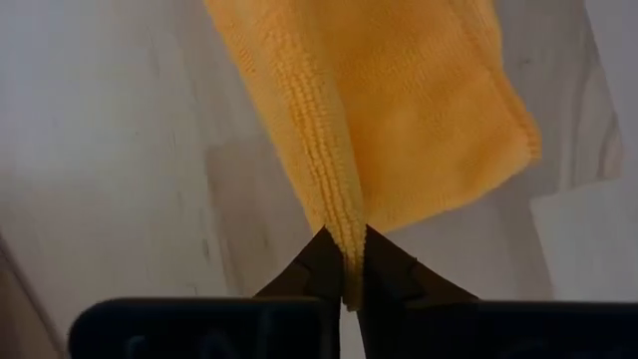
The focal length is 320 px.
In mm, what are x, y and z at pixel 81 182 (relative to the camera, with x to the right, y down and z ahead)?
(-107, 0, 143)

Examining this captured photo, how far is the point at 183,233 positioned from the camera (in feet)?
0.462

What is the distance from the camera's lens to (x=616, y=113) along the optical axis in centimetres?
13.5

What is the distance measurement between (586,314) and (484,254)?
0.111 m

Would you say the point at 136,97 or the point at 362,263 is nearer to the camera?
the point at 362,263

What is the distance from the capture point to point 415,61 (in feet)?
0.422

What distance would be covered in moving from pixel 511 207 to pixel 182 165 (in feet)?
0.469

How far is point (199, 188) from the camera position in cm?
14.1

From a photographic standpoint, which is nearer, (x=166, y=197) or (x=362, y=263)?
(x=362, y=263)

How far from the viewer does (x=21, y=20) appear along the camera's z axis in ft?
0.472

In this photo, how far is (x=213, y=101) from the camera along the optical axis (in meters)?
0.141

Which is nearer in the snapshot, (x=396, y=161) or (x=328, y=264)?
(x=328, y=264)

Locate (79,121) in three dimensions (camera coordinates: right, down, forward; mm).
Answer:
(-108, -28, 143)

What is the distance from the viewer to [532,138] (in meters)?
0.128

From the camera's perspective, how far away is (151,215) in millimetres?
141

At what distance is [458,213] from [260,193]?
0.279 ft

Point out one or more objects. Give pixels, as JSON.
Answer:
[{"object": "orange towel", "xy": [347, 256]}]

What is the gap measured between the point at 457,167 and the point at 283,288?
0.096 metres
